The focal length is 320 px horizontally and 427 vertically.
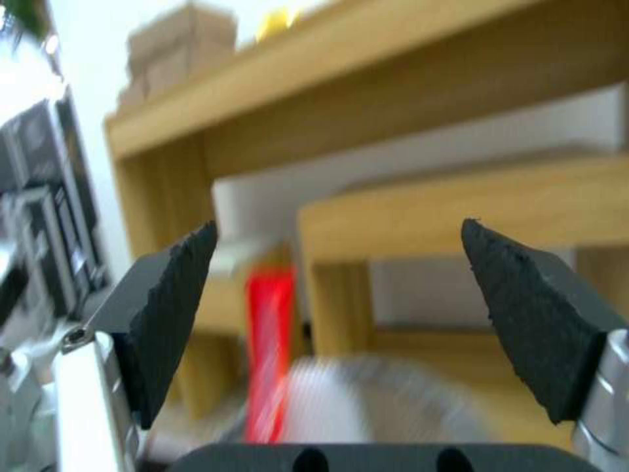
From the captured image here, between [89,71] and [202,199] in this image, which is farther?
[89,71]

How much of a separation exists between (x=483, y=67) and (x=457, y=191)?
0.356 metres

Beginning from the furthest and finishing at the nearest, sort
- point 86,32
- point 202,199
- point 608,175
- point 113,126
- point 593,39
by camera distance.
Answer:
1. point 86,32
2. point 202,199
3. point 113,126
4. point 593,39
5. point 608,175

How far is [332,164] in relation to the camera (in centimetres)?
113.9

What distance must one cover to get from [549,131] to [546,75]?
160 millimetres

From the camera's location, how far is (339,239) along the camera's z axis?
0.647 metres

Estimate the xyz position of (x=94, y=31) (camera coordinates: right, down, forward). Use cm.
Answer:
(-111.8, -77.5, 158.5)

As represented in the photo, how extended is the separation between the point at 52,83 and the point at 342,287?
1982 millimetres

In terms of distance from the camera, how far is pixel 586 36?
25.42 inches

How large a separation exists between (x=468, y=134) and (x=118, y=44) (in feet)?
5.240

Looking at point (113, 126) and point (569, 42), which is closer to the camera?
point (569, 42)

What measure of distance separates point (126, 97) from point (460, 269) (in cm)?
110.2

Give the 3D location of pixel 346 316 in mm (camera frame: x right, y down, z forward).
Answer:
(76, 153, 815)

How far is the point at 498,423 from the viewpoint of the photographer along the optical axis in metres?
0.621

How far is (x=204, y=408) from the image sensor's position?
1014 millimetres

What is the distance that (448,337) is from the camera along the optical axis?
0.907 meters

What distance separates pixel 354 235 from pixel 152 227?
0.760 metres

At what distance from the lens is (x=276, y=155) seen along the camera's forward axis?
109.3cm

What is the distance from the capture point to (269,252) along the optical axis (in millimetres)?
861

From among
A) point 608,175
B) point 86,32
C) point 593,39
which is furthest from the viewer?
point 86,32

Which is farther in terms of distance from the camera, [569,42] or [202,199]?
[202,199]

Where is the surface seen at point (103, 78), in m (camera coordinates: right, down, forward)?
(-1.103, -0.612, 1.627)

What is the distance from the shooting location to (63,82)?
5.783ft
